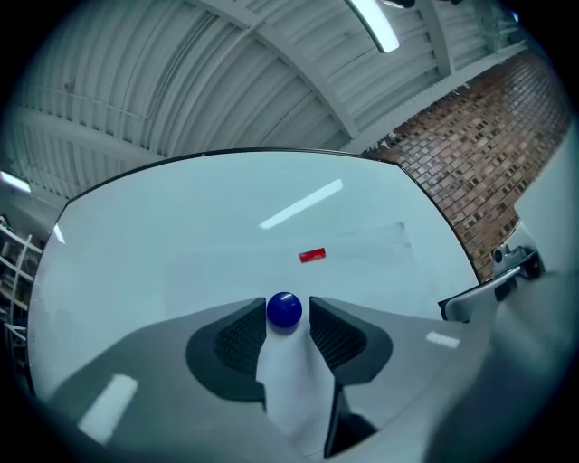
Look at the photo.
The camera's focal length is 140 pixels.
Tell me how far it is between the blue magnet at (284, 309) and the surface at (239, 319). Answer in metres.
0.050 m

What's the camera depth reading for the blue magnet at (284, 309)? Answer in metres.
0.105 m

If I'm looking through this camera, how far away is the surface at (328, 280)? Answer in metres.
0.136 m

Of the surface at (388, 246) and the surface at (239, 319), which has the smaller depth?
the surface at (239, 319)

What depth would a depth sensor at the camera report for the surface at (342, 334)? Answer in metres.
0.062 m

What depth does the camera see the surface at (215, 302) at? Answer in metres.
0.113 m

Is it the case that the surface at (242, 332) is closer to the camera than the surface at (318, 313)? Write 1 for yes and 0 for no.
1

